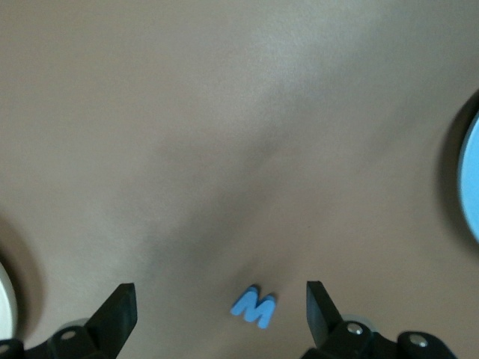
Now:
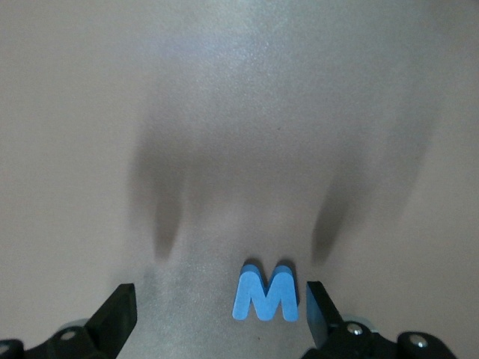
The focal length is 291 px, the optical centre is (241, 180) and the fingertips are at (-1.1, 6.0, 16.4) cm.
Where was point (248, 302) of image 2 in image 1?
[242, 307]
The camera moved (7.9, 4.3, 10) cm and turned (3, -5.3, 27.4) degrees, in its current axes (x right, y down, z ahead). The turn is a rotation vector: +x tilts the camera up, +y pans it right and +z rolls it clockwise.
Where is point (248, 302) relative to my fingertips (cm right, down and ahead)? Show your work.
Match in image 1: (242, 307)
Lens distortion: small
Corrected for the turn = (242, 307) rotated by (-3, 5.3, -27.4) degrees = (333, 305)
Parallax in x = 333 − 248 = 85 px
Pixels from centre = 333 − 241 = 92 px
Depth = (focal length × move right − pixels from centre × move ahead) / parallax = (291 × 7.9 − 92 × 10) / 85 = (2298.9 − 920) / 85 = 1378.9 / 85 = 16.2 cm
Right of the camera = (x − centre x) × depth / focal length = (248 − 241) × 16.2 / 291 = 0.4 cm
Down from the camera = (y − centre y) × depth / focal length = (302 − 180) × 16.2 / 291 = 6.8 cm
Offset = (right, down, depth) − fingertips = (0.4, 6.8, 16.2) − (-1.1, 6.0, 16.4) = (1.5, 0.8, -0.2) cm
Is that point where the fingertips would close? yes
